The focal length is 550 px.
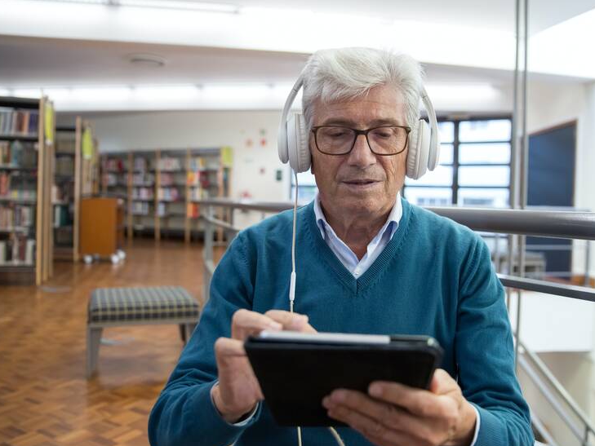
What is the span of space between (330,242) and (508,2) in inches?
216

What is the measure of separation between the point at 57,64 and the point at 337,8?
476cm

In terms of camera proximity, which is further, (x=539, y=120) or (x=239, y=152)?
(x=239, y=152)

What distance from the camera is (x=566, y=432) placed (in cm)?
734

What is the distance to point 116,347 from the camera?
12.0 ft

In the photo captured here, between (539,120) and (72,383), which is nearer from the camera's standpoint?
(72,383)

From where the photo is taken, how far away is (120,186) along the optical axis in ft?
45.3

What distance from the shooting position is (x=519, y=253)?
200cm

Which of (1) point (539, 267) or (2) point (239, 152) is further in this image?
(2) point (239, 152)

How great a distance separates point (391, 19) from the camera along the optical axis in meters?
6.38

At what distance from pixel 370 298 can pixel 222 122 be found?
11.9 metres

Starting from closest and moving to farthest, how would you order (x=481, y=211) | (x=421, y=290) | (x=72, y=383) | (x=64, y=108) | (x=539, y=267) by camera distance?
(x=421, y=290) < (x=481, y=211) < (x=72, y=383) < (x=539, y=267) < (x=64, y=108)

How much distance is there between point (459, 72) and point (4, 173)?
5970 mm

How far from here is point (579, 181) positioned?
6.69m

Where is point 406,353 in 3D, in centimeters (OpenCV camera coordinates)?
(11, 14, 57)

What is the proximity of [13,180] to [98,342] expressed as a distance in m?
3.99

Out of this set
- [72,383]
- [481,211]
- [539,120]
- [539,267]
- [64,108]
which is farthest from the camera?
[64,108]

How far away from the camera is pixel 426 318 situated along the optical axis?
0.93 m

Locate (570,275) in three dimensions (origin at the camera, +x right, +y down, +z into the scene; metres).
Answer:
(3.11, 0.59, 6.21)

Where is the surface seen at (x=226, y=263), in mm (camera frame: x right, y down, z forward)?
(-132, 76, 1024)

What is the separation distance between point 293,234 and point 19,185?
244 inches

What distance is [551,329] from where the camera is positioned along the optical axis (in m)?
6.37

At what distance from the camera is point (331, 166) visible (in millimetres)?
1037
